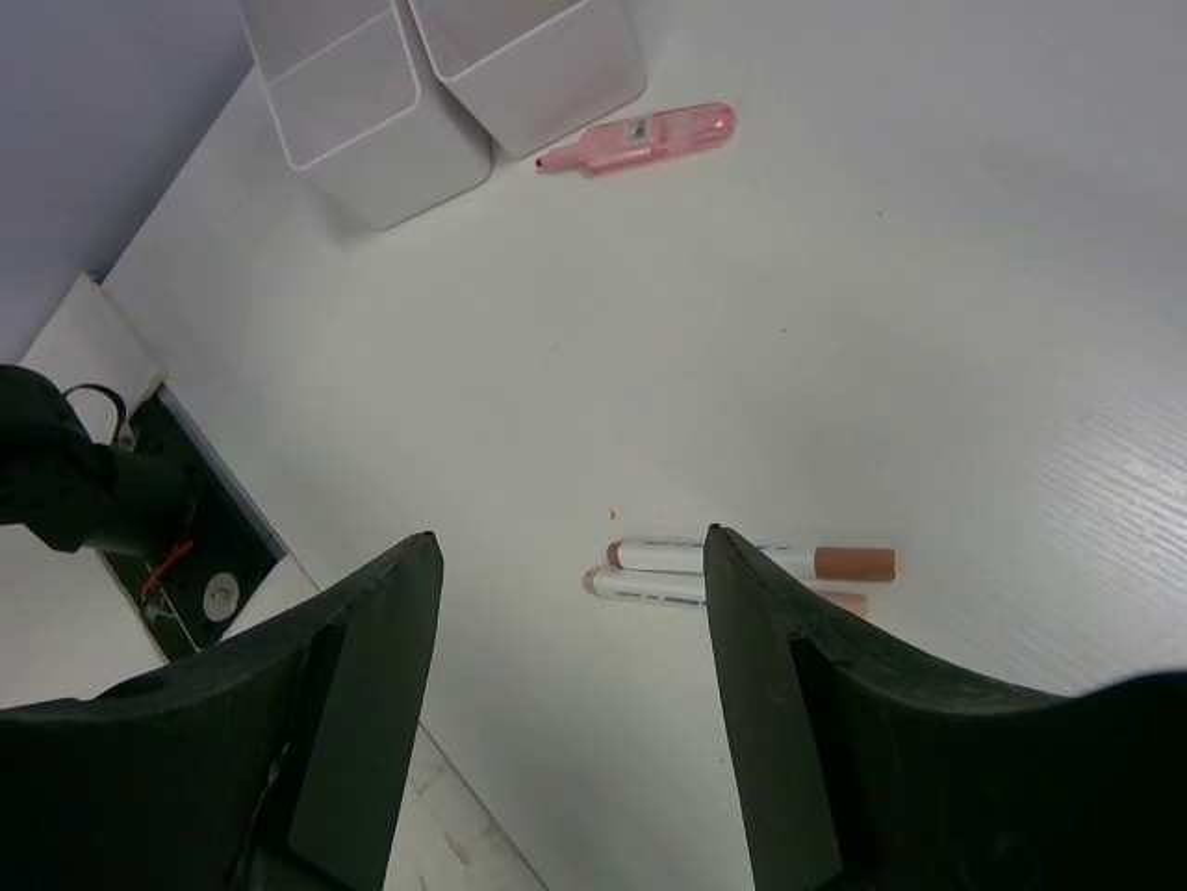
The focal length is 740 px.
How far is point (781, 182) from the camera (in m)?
0.356
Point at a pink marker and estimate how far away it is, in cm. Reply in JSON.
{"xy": [698, 129], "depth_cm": 37.6}
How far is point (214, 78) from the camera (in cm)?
61.5
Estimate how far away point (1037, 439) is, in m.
0.278
